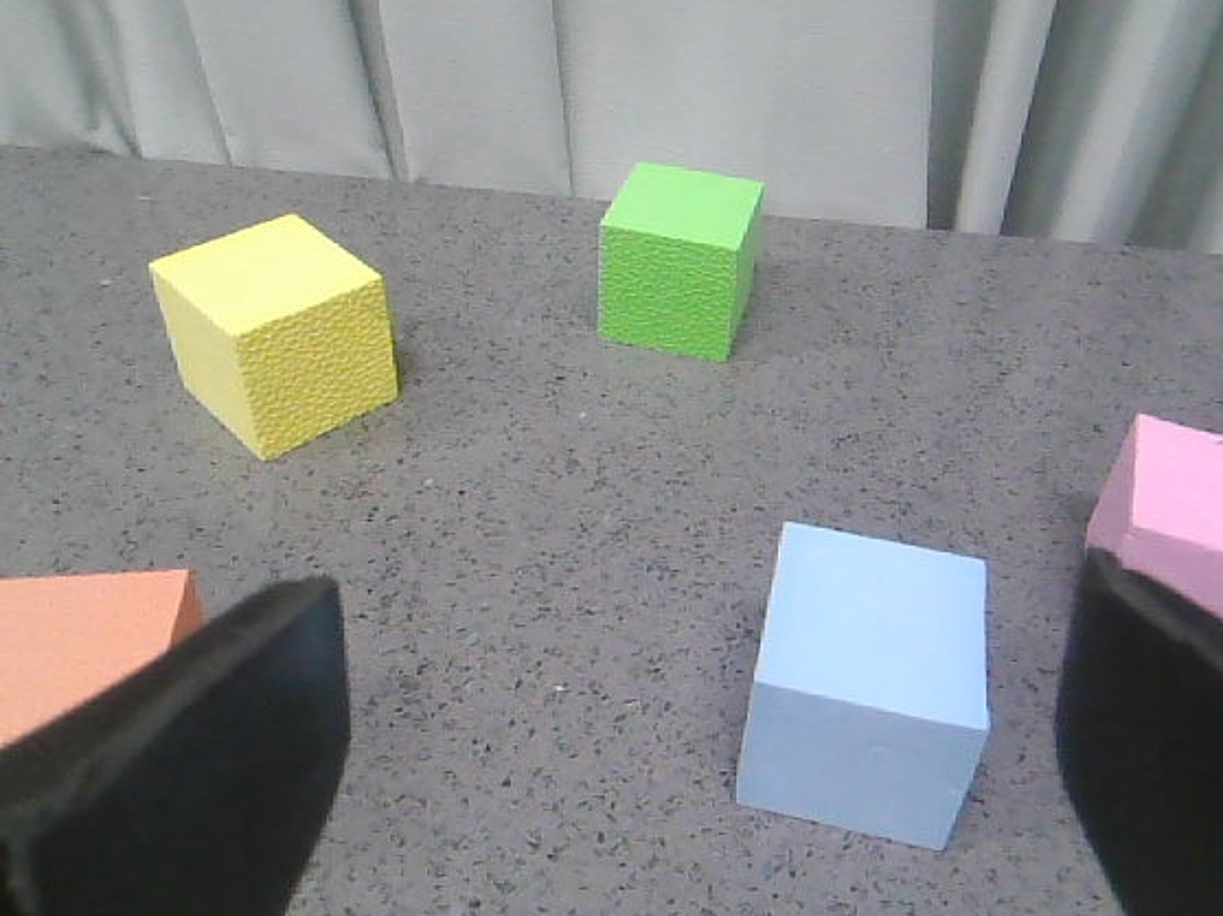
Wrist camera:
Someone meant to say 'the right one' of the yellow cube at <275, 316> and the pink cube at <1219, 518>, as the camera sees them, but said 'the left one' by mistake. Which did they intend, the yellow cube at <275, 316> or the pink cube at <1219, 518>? The pink cube.
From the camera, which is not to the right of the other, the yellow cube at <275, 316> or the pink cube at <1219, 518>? The yellow cube.
